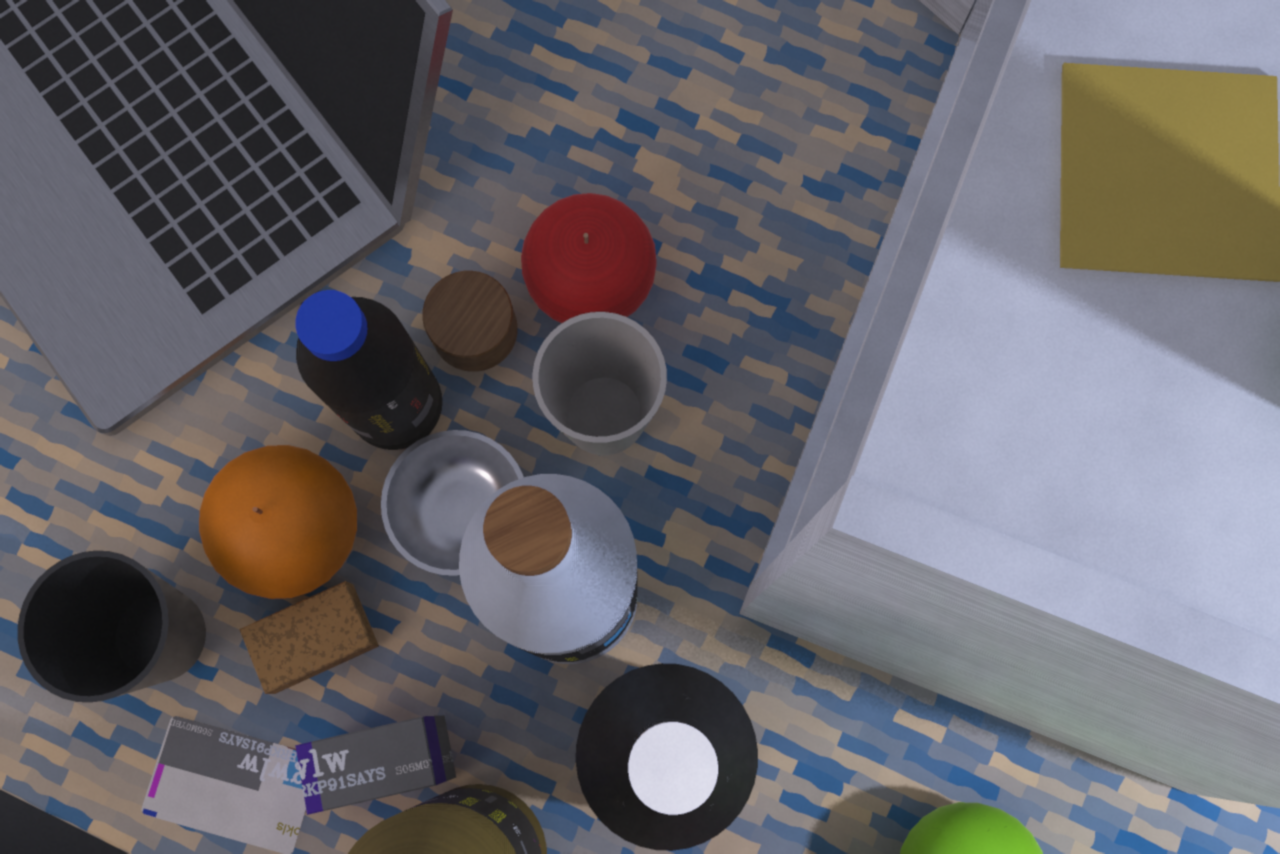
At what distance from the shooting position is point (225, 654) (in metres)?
0.77

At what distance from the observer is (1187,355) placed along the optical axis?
410 millimetres

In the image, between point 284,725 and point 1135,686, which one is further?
point 284,725

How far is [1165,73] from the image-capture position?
1.393ft

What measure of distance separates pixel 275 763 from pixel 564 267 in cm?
31.2

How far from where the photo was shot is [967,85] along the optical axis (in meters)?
0.62

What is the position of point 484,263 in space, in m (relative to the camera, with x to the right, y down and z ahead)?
(-0.091, -0.096, 0.815)

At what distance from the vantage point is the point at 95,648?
2.442ft

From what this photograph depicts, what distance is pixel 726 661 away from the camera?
770mm

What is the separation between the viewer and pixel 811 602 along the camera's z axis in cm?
59.2

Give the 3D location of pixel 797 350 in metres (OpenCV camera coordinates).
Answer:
(0.091, -0.044, 0.805)

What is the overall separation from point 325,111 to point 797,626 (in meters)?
0.40

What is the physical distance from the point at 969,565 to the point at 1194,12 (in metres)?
0.19

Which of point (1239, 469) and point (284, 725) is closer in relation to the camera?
point (1239, 469)

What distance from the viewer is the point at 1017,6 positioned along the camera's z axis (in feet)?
2.07

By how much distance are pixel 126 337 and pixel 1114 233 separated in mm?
576

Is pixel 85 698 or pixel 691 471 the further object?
pixel 691 471

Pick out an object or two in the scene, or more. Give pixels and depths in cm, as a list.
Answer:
- bowl (441, 494): 78.5 cm
- laptop (198, 173): 81.2 cm
